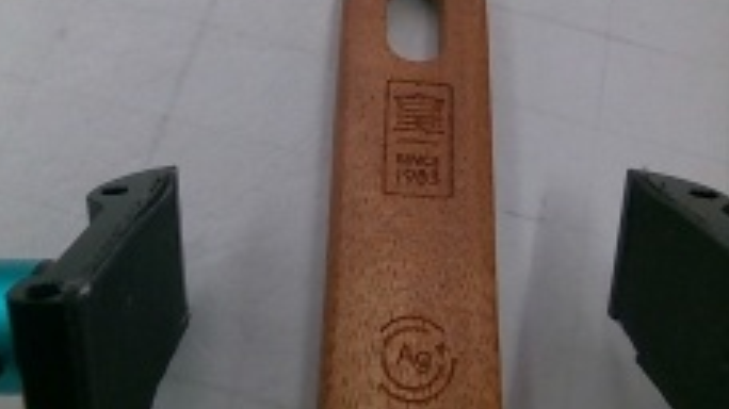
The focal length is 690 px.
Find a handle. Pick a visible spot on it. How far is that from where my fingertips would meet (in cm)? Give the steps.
Where the fingertips would meet: pixel (396, 221), depth: about 11.2 cm
Handle: pixel (410, 397), depth: about 9.3 cm
Ahead = object depth - fingertip depth = 9.3 - 11.2 = -1.9 cm
Right of the fingertips: about 0.0 cm
Down from the fingertips: about 2.3 cm
Distance = sqrt(ahead^2 + right^2 + down^2) = sqrt((-1.9)^2 + 0.0^2 + 2.3^2) = 3.0 cm
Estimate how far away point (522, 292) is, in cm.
10.7
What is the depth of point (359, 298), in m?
0.10
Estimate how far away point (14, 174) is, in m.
0.11
